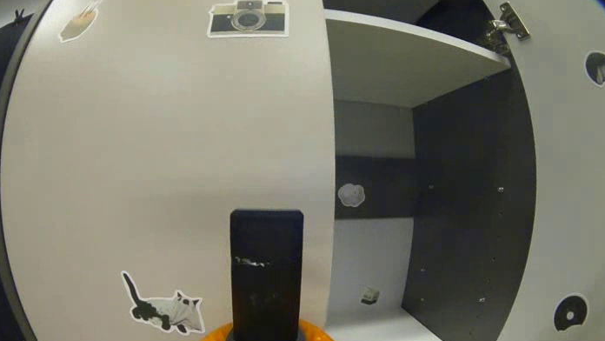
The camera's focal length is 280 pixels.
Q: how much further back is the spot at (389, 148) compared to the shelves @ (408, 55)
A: 21.0 centimeters behind.
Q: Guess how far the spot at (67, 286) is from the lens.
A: It's roughly 12.6 centimeters from the lens.
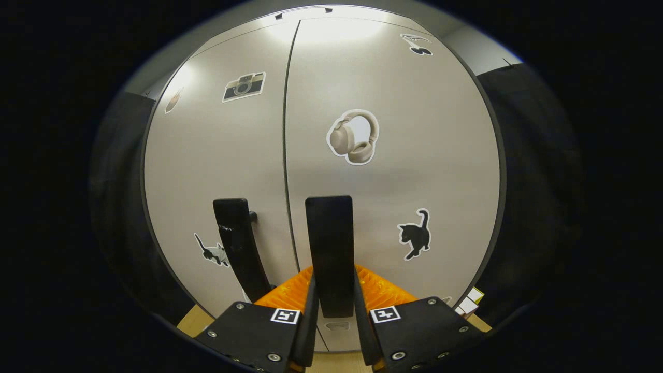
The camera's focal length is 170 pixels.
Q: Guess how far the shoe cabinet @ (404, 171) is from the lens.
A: It's roughly 15.4 centimeters from the lens.
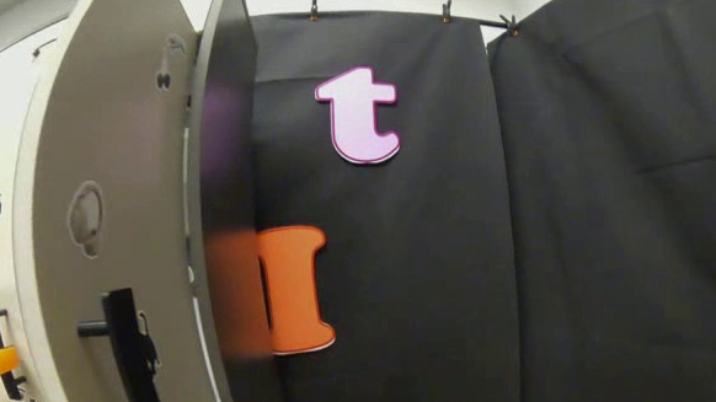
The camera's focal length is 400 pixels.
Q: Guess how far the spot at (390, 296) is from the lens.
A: It's roughly 35.4 centimeters from the lens.
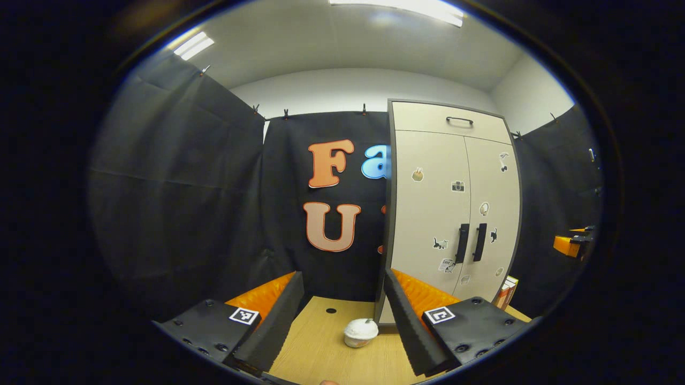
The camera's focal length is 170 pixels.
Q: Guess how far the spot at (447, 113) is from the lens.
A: It's roughly 49.6 centimeters from the lens.
